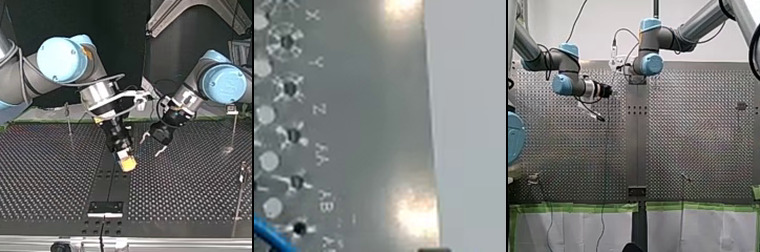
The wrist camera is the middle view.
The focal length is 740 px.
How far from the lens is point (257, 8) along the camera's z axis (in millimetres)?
315

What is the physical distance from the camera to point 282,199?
0.312 m

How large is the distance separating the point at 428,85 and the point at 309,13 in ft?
0.197

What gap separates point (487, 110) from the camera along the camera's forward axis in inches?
13.88

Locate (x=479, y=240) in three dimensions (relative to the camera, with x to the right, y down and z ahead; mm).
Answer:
(47, 54, 349)

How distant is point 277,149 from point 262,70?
3.4cm

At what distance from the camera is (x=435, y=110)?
345mm

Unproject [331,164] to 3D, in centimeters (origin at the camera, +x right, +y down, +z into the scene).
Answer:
(-2.1, 1.6, 31.8)

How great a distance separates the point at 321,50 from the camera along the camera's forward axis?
12.62 inches

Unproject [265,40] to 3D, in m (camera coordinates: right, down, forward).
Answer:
(-0.049, -0.036, 0.315)

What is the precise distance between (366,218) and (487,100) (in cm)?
8.3

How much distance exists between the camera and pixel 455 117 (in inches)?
13.70

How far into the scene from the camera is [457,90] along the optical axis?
349 mm

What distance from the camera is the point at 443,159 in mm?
346

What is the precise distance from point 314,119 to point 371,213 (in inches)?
1.87

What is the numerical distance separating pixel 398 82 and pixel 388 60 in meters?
0.011

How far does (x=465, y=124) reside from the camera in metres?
0.350
